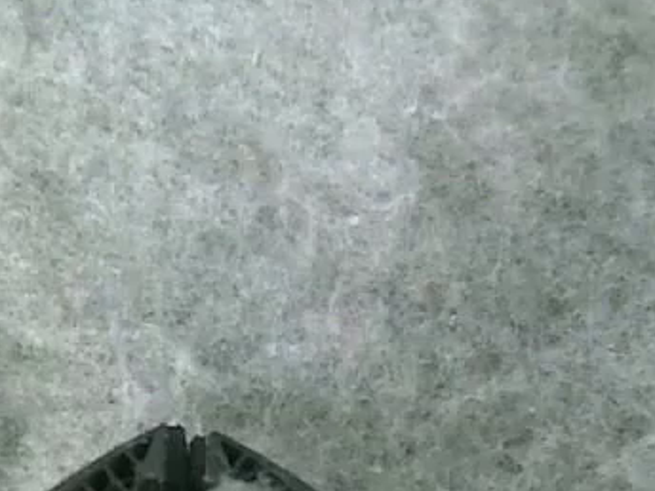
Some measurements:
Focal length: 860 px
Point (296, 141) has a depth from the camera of 0.146m.
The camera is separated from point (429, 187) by 0.147m.
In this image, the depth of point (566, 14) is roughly 0.158m.
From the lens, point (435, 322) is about 0.143m away.
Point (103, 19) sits 0.146m from the camera.
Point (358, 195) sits 0.146m from the camera.
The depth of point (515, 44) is 0.155m.
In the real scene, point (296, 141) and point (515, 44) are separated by 0.042m, point to point.
